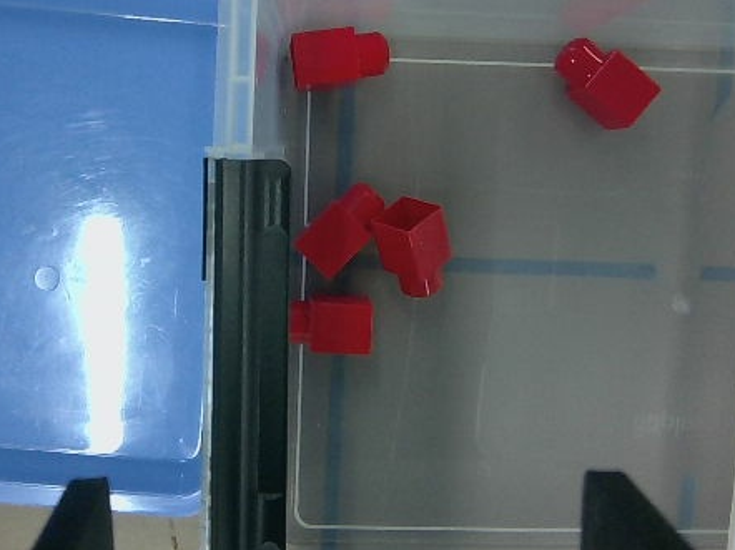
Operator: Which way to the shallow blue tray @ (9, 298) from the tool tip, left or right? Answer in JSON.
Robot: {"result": "left"}
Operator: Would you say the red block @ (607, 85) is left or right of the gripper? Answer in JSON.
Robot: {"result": "right"}
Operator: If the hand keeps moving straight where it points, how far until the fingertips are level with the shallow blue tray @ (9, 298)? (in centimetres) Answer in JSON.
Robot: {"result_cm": 33.1}
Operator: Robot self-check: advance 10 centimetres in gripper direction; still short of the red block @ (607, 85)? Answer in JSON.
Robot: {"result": true}
